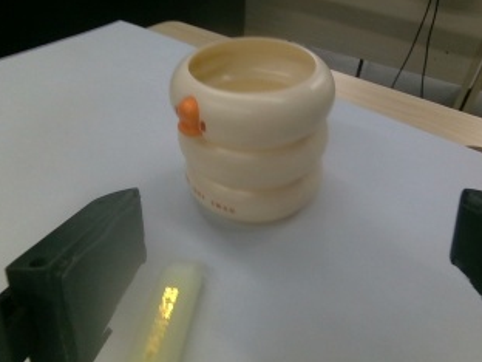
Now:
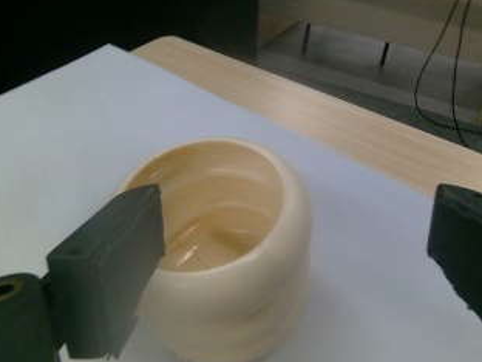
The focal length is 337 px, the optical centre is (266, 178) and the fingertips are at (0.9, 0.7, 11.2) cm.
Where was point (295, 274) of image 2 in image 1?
[320, 125]
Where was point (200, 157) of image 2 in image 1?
[238, 59]
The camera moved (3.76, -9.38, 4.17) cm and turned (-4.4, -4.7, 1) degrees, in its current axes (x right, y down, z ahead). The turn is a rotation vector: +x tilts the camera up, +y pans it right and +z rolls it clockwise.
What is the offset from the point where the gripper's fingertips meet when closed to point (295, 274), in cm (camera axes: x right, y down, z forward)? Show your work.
Match in image 1: (320, 125)
Lens distortion: small
Corrected for the turn = (320, 125) rotated by (4.4, 4.7, -1) degrees = (349, 96)
Parallax in y = 96 − 274 = -178 px
Pixels from centre = 96 − 178 = -82 px
Depth = (focal length × move down − pixels from centre × move ahead) / parallax = (337 × (-9.38) − (-82) × 4.17) / (-178) = (-3161.06 − (-341.94)) / (-178) = -2819.12 / (-178) = 15.8 cm
Right of the camera = (x − centre x) × depth / focal length = (295 − 266) × 15.8 / 337 = 1.4 cm
Down from the camera = (y − centre y) × depth / focal length = (274 − 178) × 15.8 / 337 = 4.5 cm
From the fingertips = (right, down, depth) − fingertips = (1.4, 4.5, 15.8) − (0.9, 0.7, 11.2) = (0.5, 3.8, 4.6) cm
Between the fingers? no
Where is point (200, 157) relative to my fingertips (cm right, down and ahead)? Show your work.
Match in image 1: (238, 59)
Lens distortion: small
Corrected for the turn = (238, 59) rotated by (4.4, 4.7, -1) degrees = (263, 30)
Parallax in y = 30 − 157 = -127 px
Pixels from centre = 30 − 178 = -148 px
Depth = (focal length × move down − pixels from centre × move ahead) / parallax = (337 × (-9.38) − (-148) × 4.17) / (-127) = (-3161.06 − (-617.16)) / (-127) = -2543.9 / (-127) = 20.0 cm
Right of the camera = (x − centre x) × depth / focal length = (200 − 266) × 20.0 / 337 = -3.9 cm
Down from the camera = (y − centre y) × depth / focal length = (157 − 178) × 20.0 / 337 = -1.2 cm
From the fingertips = (right, down, depth) − fingertips = (-3.9, -1.2, 20.0) − (0.9, 0.7, 11.2) = (-4.8, -1.9, 8.8) cm
Between the fingers? no
